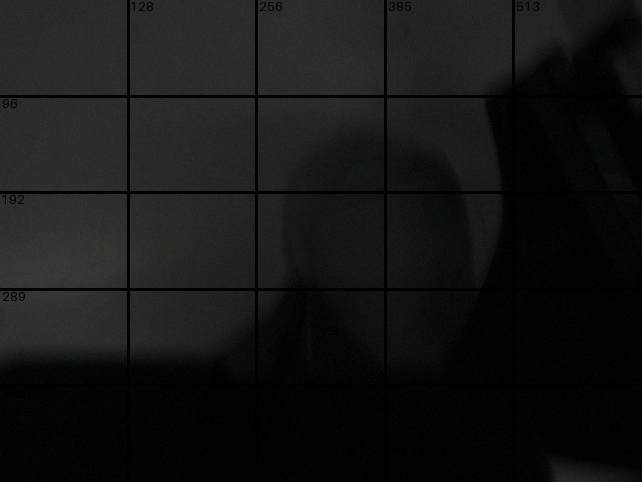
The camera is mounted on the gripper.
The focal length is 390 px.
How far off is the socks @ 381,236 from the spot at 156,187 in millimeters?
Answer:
They're about 89 millimeters apart.
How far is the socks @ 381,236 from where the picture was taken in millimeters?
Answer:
Roughly 163 millimeters from the viewpoint.
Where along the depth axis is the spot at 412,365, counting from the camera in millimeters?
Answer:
Roughly 159 millimeters from the viewpoint.
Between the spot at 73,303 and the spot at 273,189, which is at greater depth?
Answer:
I think the spot at 273,189.
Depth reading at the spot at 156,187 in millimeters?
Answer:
The depth is 144 millimeters.
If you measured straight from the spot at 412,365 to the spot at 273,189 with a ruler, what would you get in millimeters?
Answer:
Just about 91 millimeters.
